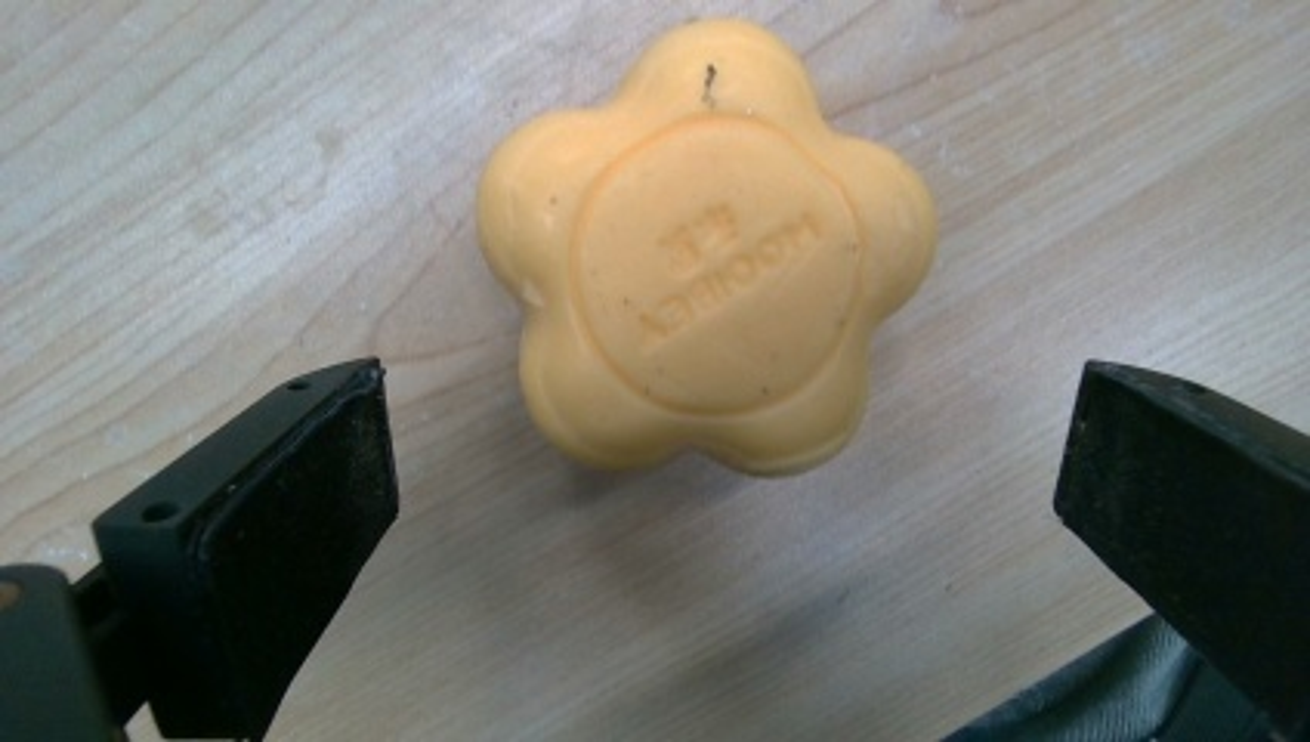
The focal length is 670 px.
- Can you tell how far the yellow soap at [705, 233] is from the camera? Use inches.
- Approximately 3.4 in
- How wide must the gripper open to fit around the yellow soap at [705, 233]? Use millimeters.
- Approximately 60 mm
